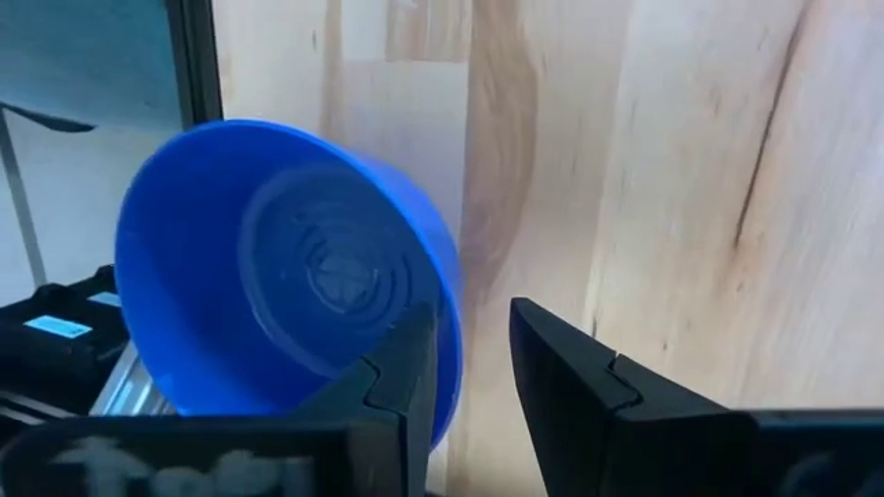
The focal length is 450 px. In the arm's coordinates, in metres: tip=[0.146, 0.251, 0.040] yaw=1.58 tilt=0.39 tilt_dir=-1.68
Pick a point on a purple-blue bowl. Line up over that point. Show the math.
Purple-blue bowl: at (278, 262)
Where the gripper would land: (522, 265)
Gap right in the picture ≈ -0.096 m
Gap up in the picture ≈ -0.011 m
Picture right, in the arm's axes = (cos(yaw), sin(yaw)) = (cos(1.58), sin(1.58)) = (-0.009, 1.000)
Picture up, in the arm's axes = (-sin(yaw), cos(yaw)) = (-1.000, -0.009)
Move = gap right × picture right + gap up × picture up = -0.096 × (-0.009, 1.000) + (-0.011) × (-1.000, -0.009) = (0.012, -0.096) m
Target = tip + move = (0.146, 0.251) + (0.012, -0.096) = (0.158, 0.155) m
Distance to move = √(0.012² + (-0.096)²) = 0.097 m
Already lined up (within 0.02 m)? 0.097 ≥ 0.02, so no
